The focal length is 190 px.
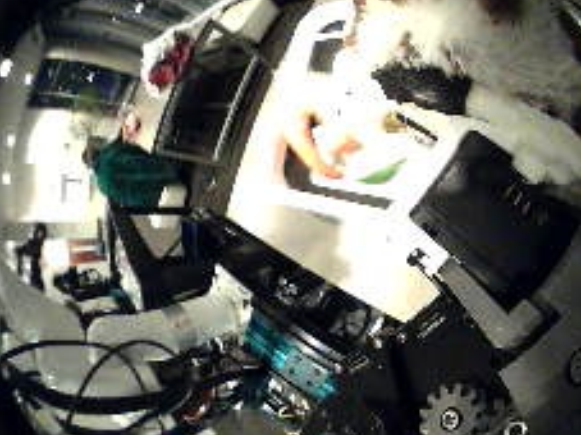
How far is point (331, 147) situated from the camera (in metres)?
0.269

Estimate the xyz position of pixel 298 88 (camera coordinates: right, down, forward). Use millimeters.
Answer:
(5, -178, 236)

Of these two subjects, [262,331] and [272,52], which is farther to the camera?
[272,52]

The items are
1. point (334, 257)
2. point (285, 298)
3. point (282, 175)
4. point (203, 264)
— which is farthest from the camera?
point (203, 264)

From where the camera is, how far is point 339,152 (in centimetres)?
27.3

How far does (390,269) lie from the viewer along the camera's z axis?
302 millimetres

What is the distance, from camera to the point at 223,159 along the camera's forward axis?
1642mm

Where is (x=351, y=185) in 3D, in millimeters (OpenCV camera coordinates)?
(104, -56, 316)

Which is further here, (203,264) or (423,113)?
(203,264)

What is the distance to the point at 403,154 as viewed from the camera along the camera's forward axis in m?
0.224

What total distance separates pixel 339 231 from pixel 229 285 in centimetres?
29.1

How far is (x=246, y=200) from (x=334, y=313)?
1.857 feet

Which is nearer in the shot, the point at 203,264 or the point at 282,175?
the point at 282,175

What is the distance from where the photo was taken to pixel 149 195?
5.640 ft

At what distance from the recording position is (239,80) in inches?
61.03

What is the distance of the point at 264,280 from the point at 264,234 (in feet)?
2.067

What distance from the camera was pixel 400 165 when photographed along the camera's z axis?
24.0 cm

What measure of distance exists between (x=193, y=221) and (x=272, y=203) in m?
1.031

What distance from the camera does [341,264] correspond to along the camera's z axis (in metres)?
0.356

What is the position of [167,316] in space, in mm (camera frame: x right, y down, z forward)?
(-246, 187, 319)

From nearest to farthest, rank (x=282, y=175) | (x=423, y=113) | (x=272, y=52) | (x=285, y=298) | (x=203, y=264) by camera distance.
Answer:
1. (x=423, y=113)
2. (x=282, y=175)
3. (x=285, y=298)
4. (x=203, y=264)
5. (x=272, y=52)

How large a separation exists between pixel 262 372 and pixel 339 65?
0.707 metres

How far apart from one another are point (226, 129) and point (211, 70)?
1273 mm
